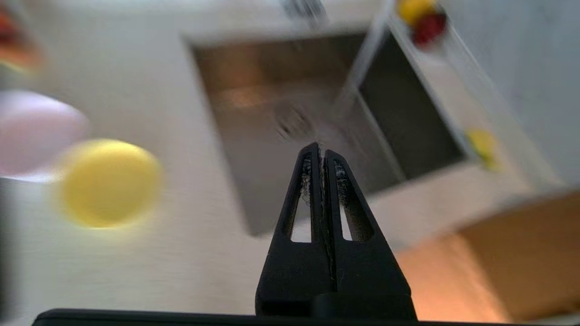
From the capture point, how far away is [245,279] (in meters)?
0.395

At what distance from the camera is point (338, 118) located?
2.721 ft

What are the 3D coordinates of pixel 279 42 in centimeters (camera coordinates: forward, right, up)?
(63.9, -2.5, 26.7)

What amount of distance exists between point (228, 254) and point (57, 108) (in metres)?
0.329

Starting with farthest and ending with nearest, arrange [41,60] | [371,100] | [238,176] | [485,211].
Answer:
[371,100] → [238,176] → [485,211] → [41,60]

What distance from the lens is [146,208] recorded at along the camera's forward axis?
0.401 m

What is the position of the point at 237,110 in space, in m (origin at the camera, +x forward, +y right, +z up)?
(0.765, -0.140, 0.144)

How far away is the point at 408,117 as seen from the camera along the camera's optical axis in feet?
2.477

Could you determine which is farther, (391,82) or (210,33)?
(391,82)

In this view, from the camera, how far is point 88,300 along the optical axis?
13.51 inches

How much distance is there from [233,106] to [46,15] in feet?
1.283

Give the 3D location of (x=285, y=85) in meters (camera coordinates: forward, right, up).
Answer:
(0.775, -0.016, 0.210)

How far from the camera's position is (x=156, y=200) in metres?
0.415

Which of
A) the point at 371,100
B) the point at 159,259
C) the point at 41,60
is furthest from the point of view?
the point at 371,100

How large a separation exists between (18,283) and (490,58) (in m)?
0.903

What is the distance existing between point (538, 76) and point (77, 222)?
0.822 metres

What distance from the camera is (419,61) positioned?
2.339 feet

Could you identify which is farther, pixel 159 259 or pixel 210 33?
pixel 210 33

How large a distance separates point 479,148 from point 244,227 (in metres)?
0.513

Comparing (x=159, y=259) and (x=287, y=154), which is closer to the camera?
(x=159, y=259)

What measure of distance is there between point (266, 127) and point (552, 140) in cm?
61.8

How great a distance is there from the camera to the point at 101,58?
492 millimetres

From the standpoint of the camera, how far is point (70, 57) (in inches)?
18.78
